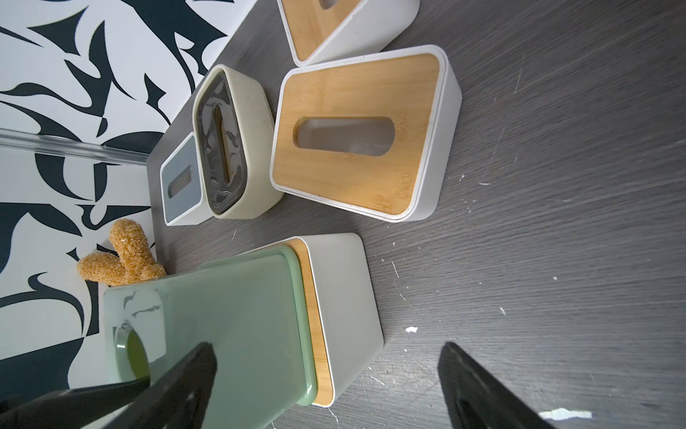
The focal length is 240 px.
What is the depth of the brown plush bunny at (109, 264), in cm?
58.7
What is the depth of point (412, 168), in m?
0.18
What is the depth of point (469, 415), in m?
0.08
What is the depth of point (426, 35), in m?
0.23
